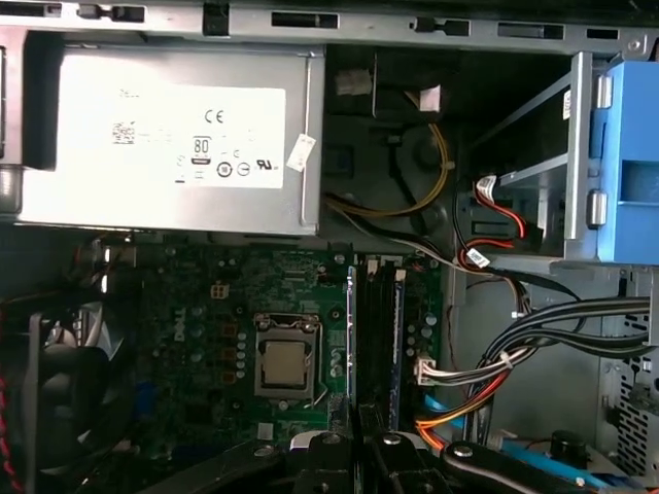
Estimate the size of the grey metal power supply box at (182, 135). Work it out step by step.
True size ≈ 11.4 cm
Edge pixels: (56, 130), (321, 142)
Apparent size = √((321 − 56)² + (142 − 130)²) = 265 px
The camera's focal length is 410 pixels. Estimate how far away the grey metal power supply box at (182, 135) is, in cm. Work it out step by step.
Depth = focal length × true size ÷ apparent size = 410 × 11.4 ÷ 265 = 17.6 cm
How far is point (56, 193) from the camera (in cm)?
17.4
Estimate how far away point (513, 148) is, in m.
0.24
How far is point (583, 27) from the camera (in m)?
0.16
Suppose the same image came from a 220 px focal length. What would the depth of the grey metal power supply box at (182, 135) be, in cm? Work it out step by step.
Depth = focal length × true size ÷ apparent size = 220 × 11.4 ÷ 265 = 9.5 cm
